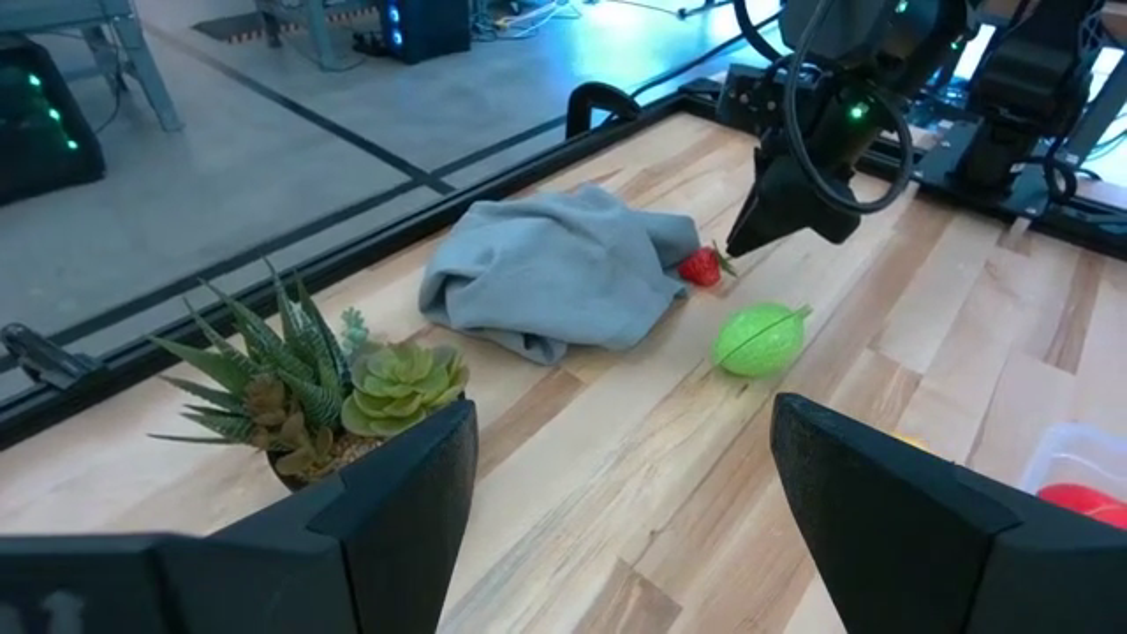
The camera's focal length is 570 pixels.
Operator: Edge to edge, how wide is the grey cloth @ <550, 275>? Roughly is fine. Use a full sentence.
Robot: The breadth of the grey cloth @ <550, 275> is about 183 millimeters.
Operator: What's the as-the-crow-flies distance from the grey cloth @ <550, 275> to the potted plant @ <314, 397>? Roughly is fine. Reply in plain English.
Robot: Straight-line distance, the grey cloth @ <550, 275> to the potted plant @ <314, 397>: 194 millimeters.
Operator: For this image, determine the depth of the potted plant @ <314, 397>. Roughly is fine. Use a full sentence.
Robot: Looking through the camera, the potted plant @ <314, 397> is about 265 millimeters away.
